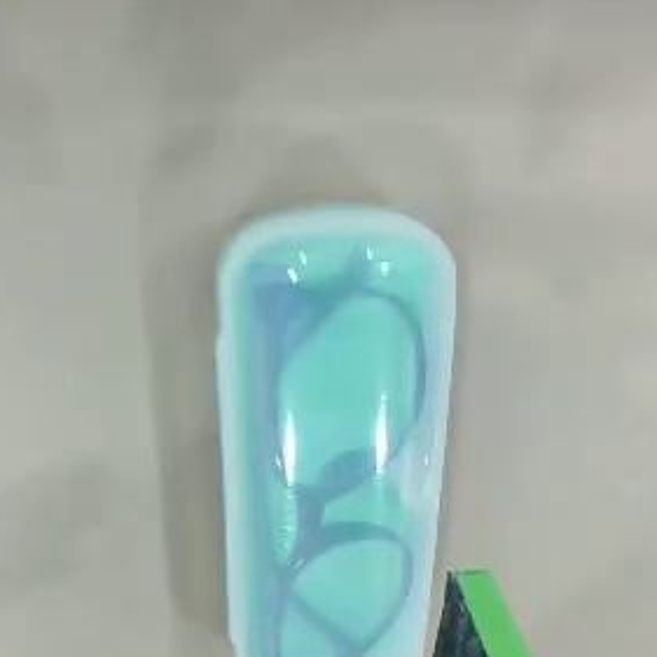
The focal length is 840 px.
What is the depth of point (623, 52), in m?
0.205
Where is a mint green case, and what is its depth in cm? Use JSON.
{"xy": [335, 295], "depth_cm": 20.8}
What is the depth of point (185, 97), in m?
0.204
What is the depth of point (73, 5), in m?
0.192
